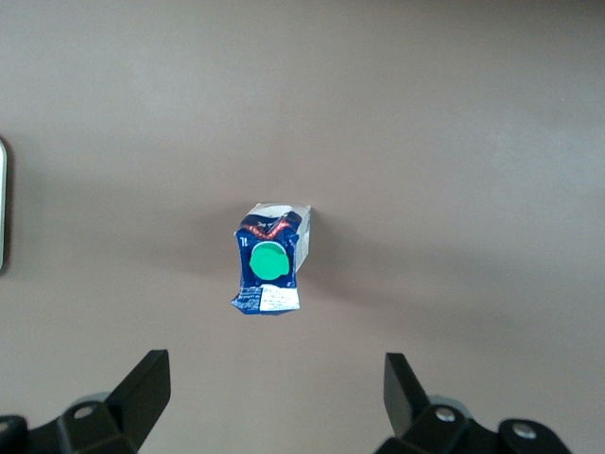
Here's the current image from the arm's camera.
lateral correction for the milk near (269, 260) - left
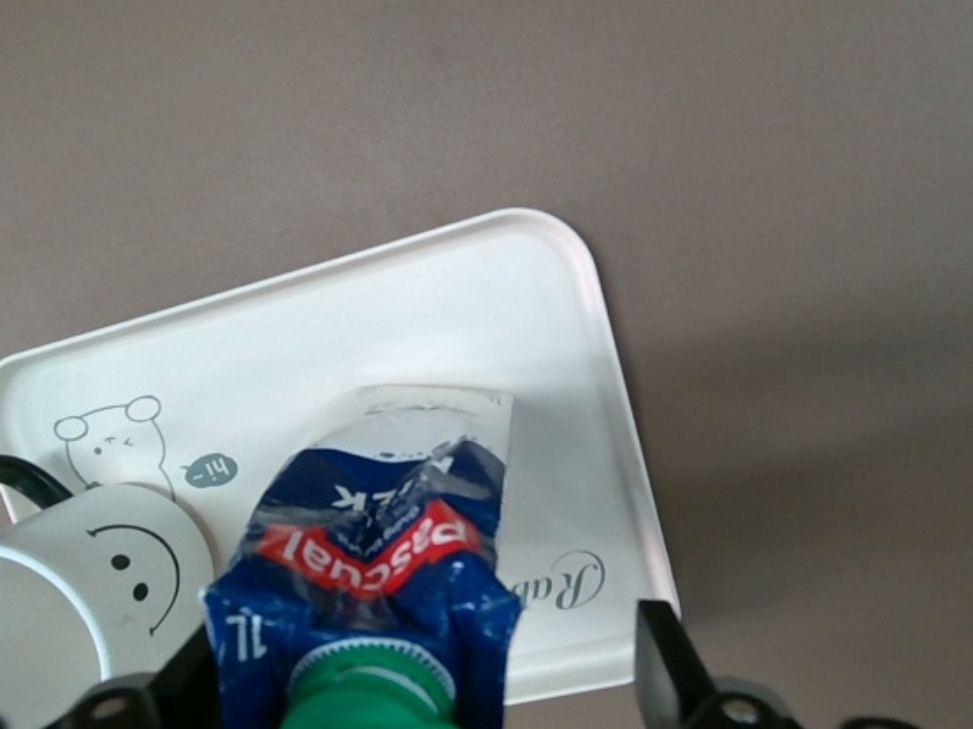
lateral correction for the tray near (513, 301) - right
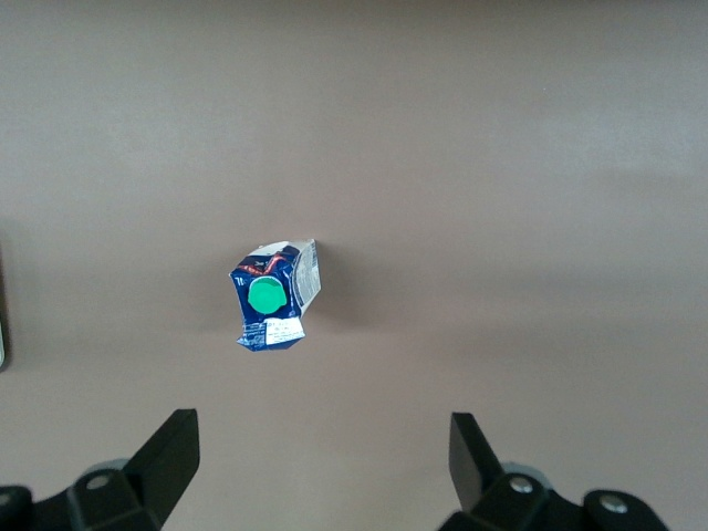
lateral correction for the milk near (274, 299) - left
